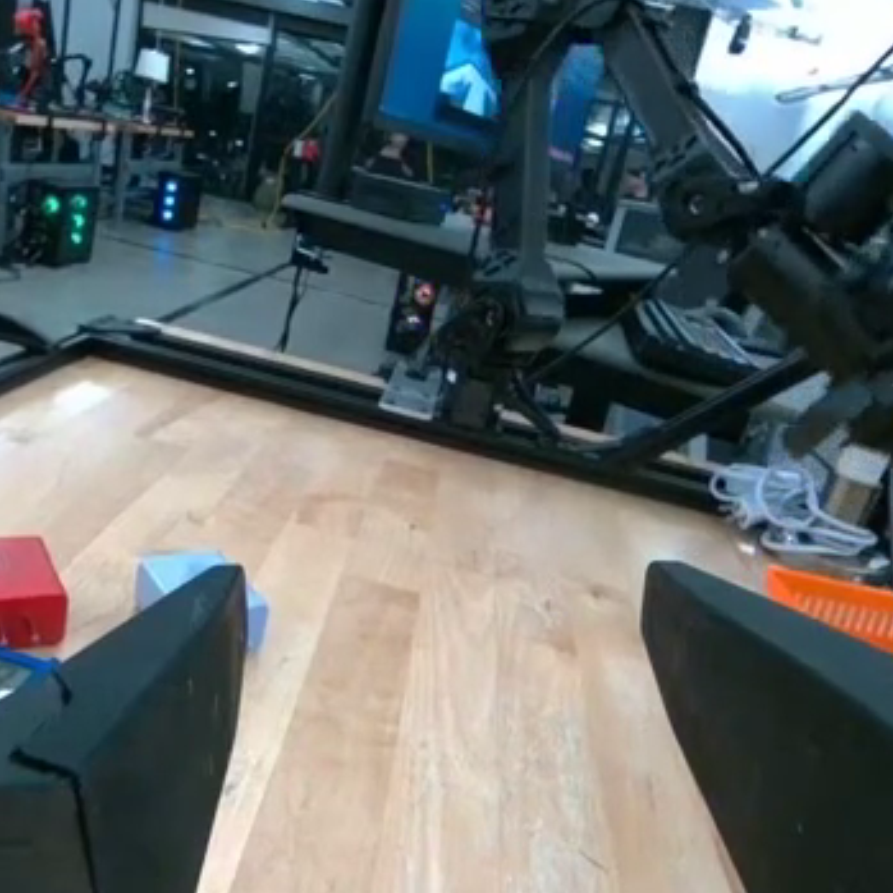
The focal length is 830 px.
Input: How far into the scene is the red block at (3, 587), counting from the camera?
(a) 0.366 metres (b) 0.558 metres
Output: (a) 0.366 metres
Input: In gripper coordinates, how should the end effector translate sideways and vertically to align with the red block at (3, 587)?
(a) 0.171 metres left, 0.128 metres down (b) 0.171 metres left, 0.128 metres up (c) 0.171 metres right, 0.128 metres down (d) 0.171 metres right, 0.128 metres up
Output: (a) 0.171 metres left, 0.128 metres down
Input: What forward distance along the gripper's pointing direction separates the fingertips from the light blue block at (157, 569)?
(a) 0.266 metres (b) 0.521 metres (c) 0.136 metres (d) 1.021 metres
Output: (a) 0.266 metres
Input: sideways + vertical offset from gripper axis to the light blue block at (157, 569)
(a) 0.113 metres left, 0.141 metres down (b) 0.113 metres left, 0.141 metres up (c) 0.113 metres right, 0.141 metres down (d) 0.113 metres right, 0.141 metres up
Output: (a) 0.113 metres left, 0.141 metres down
